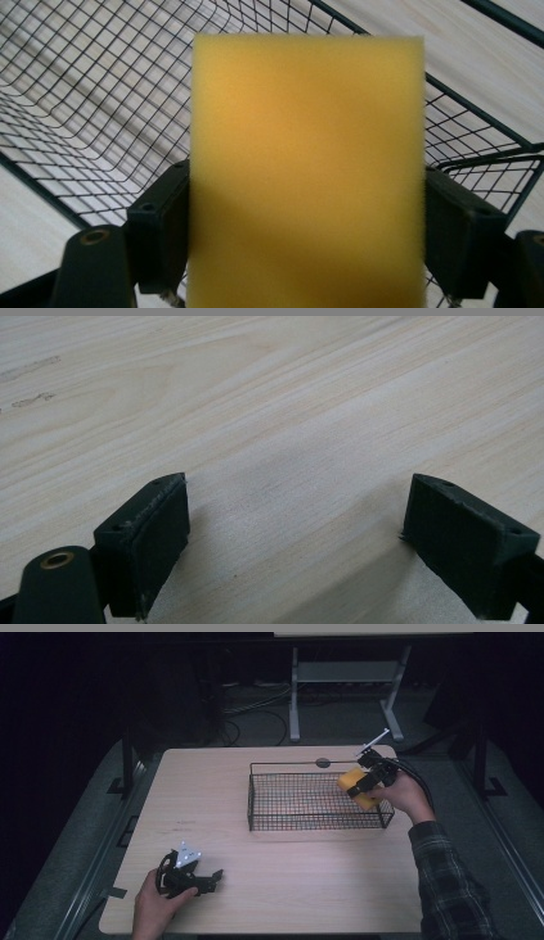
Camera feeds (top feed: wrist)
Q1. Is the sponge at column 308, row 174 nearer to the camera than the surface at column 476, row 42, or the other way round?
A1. sponge at column 308, row 174

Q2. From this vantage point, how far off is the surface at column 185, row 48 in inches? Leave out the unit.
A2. 8.2

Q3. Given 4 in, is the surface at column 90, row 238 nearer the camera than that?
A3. Yes

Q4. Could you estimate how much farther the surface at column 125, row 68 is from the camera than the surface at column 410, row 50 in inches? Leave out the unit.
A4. 5.4

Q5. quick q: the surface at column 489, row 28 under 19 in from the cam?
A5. Yes

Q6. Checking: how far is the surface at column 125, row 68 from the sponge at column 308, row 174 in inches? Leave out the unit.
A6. 7.6

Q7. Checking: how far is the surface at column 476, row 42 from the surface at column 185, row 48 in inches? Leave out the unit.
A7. 8.6

